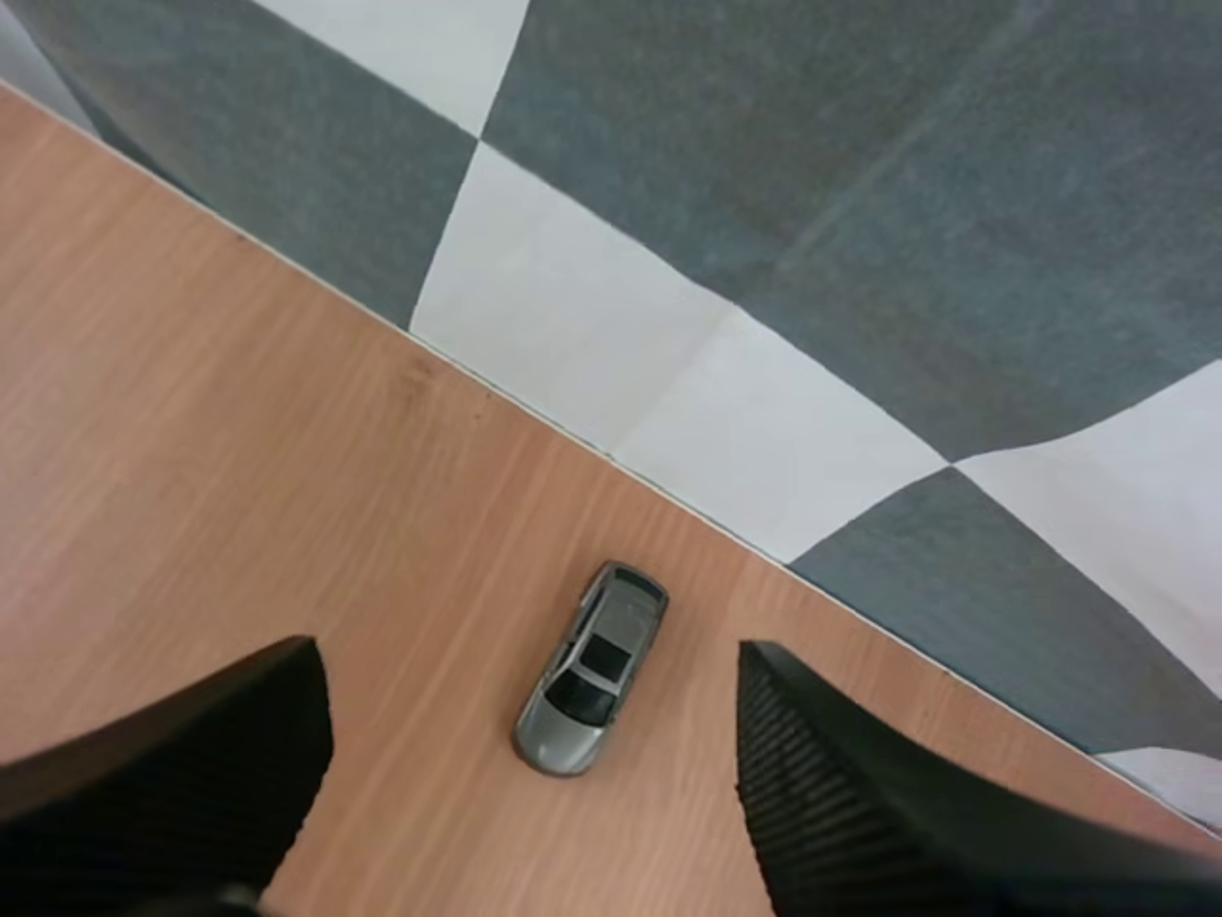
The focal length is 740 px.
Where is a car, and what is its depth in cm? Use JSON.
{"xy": [569, 711], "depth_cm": 21.7}
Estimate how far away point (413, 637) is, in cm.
22.4
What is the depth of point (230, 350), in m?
0.225
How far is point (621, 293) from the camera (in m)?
0.207
